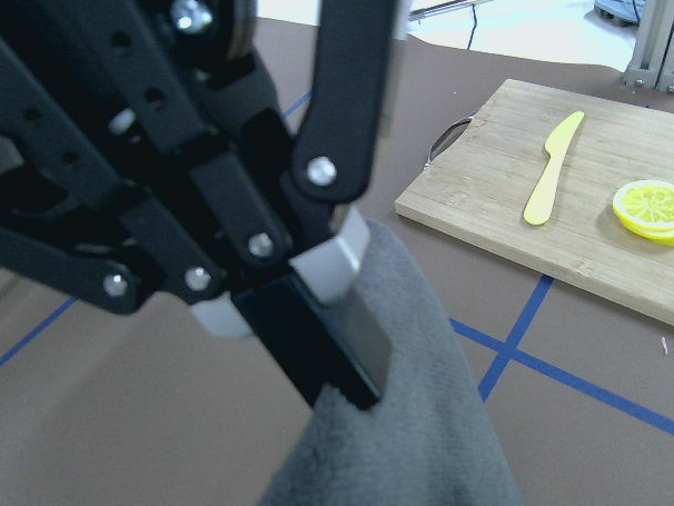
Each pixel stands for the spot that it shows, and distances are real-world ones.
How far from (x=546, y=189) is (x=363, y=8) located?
1.468 ft

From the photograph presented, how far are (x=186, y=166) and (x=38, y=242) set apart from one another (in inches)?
1.46

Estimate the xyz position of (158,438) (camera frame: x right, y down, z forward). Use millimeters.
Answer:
(-144, 150, 417)

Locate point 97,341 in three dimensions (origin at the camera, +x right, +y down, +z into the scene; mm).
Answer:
(-232, 86, 499)

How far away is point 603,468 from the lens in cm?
33.5

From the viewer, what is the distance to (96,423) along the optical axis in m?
0.439

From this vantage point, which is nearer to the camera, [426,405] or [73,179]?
[73,179]

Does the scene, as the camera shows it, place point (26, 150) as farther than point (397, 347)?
No

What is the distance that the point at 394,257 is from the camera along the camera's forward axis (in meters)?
0.150

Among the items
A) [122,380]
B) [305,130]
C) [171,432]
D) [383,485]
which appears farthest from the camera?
[122,380]

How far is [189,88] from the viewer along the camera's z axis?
0.282ft

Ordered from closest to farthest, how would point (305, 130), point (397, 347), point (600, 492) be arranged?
point (305, 130), point (397, 347), point (600, 492)

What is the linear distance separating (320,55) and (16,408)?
1.672 feet

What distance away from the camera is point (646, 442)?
340mm

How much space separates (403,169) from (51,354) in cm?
40.6

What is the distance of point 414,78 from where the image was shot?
687 millimetres

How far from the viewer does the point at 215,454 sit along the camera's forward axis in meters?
0.398

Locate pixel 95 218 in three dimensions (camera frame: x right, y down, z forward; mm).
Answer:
(-51, -7, 108)

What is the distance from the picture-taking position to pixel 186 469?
15.56 inches

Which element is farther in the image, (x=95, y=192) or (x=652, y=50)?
(x=652, y=50)

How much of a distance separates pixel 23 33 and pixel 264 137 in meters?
0.043

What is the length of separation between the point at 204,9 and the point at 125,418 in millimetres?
427

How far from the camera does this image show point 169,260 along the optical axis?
0.337ft
